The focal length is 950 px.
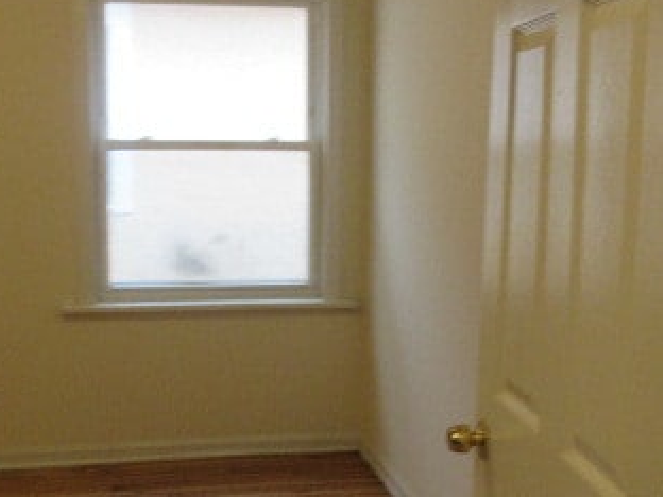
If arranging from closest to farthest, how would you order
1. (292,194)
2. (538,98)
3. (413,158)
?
(538,98), (413,158), (292,194)

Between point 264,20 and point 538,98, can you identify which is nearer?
point 538,98

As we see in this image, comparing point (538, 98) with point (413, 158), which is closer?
point (538, 98)

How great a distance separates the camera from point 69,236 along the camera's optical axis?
12.8 feet

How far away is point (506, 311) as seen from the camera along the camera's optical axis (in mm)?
1492

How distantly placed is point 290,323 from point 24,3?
5.55 feet

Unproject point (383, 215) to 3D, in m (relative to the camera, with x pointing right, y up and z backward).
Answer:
(0.21, 0.13, -3.91)

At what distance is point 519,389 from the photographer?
4.75 ft

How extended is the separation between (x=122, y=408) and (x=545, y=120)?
10.1 ft

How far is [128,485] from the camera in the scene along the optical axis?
3784 millimetres

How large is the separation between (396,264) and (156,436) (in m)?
1.30

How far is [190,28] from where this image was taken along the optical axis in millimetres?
3944

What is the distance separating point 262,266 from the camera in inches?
163

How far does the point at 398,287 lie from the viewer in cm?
373

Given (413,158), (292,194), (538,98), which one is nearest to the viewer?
(538,98)

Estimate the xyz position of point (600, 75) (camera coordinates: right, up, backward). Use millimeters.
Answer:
(328, 211, -1179)

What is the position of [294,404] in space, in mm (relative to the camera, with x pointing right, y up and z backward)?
(-165, -688, -4166)

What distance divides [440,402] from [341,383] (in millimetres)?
1018

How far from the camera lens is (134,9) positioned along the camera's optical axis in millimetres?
3882

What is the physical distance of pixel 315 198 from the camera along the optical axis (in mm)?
4133

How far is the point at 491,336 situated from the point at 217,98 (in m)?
2.66

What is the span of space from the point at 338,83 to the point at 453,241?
1.20m

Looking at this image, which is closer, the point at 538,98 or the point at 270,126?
the point at 538,98
